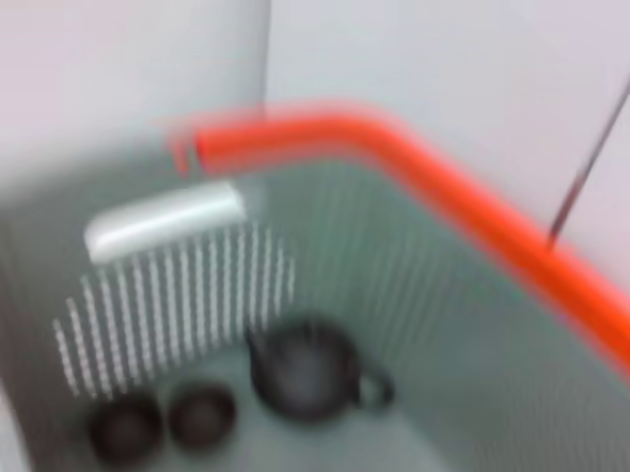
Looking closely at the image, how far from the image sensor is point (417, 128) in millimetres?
483

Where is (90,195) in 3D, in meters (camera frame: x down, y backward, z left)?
(-0.023, -0.318, 0.123)

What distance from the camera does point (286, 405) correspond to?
1.379 feet

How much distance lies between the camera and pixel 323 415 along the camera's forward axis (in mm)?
426

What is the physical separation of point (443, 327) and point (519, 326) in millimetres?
61

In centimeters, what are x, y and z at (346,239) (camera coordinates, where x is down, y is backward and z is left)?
(0.1, -42.7, -1.7)

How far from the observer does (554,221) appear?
392 mm

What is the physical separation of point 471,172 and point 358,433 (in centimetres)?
20.9

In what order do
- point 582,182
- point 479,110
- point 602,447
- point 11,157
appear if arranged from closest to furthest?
point 602,447 < point 582,182 < point 479,110 < point 11,157

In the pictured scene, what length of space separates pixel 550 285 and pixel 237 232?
200mm

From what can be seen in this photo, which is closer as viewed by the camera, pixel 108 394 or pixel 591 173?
pixel 591 173

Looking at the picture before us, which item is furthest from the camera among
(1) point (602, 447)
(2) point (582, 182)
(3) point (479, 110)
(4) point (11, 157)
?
(4) point (11, 157)

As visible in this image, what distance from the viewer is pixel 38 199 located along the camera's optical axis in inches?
11.76

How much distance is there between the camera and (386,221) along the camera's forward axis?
1.314 ft

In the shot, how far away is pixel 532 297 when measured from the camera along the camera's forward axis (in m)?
0.327

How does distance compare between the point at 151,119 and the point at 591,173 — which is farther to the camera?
the point at 151,119

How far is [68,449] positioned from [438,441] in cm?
25.2

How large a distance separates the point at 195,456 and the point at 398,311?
6.72 inches

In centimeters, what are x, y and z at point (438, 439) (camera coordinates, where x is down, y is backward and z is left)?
(14.4, -42.9, -8.3)

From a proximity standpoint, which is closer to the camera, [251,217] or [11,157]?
[251,217]

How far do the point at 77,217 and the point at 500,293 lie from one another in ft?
0.784

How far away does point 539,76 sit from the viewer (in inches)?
14.65

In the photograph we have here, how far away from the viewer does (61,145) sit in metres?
0.628
